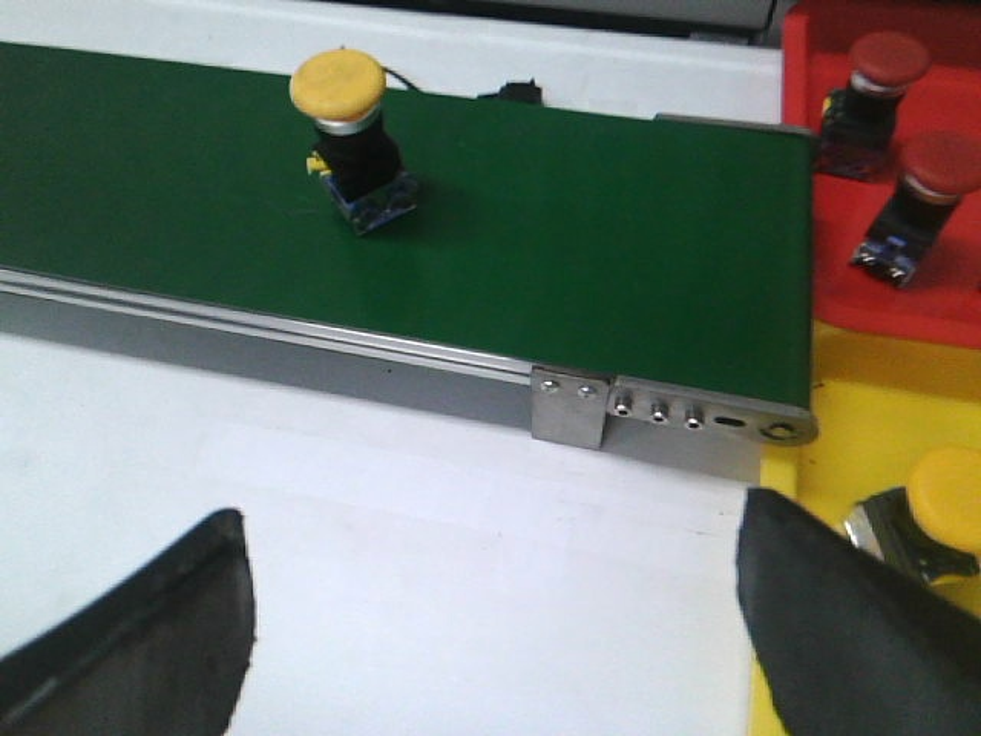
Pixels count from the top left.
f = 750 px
When the yellow button at (944, 482) is moved over to the red tray at (938, 310), does it end up farther from the camera or closer to it? farther
Holding the yellow button at (944, 482) in place, would the gripper need a rightward shift to come in line with it? Write 1 for yes and 0 for no. 1
left or right: which way should the yellow tray at (894, 399) move to be centred horizontally in the shot? left
Does the hand show up to the left of the red button at (886, 57) in the frame? Write 1 for yes and 0 for no. 1
What displacement of the red button at (886, 57), in camera-frame left/right, up/down and forward/back, would make it coincide with the red tray at (938, 310)? [m] right by 0.030 m, then down by 0.126 m, then forward by 0.007 m
Picture-wise, is the yellow tray at (894, 399) up or down from the red button at (886, 57)? down
Where is the yellow button at (944, 482) vertically in the frame compared to the red button at (886, 57), up or down? down
